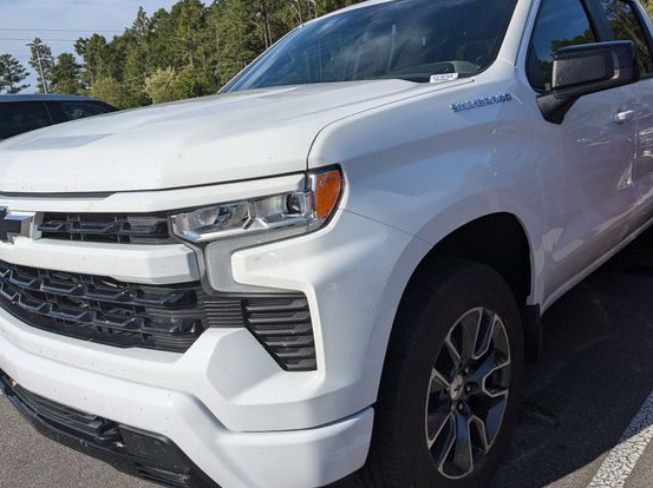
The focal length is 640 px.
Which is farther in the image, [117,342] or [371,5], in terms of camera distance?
[371,5]

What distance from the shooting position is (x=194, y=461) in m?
1.65

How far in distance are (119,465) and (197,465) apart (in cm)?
33

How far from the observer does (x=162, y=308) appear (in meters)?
1.68

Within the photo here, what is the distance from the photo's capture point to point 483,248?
2326 mm

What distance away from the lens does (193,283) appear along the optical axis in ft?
5.38

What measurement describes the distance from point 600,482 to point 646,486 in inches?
6.1

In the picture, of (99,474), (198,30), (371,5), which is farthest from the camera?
(198,30)

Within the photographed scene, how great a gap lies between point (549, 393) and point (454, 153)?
60.8 inches

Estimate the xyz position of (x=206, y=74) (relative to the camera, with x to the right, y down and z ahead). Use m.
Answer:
(-13.05, -18.38, 69.58)

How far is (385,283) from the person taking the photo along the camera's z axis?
1682mm

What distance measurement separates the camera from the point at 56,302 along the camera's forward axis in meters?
1.96

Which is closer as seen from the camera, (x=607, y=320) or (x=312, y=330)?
(x=312, y=330)

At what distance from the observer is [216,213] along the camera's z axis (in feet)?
5.31

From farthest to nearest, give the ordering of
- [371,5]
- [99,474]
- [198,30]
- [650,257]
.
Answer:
[198,30] > [650,257] > [371,5] > [99,474]

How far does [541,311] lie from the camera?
2548 mm

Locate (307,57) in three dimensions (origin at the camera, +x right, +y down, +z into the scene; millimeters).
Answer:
(-97, -962, 3283)

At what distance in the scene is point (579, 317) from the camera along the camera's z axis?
385 centimetres

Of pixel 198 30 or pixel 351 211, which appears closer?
pixel 351 211

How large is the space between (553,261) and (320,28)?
1828 mm

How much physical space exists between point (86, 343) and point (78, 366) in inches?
2.6

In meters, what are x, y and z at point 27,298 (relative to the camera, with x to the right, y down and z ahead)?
(-0.96, 0.18, 2.08)

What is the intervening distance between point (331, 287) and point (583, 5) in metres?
2.53
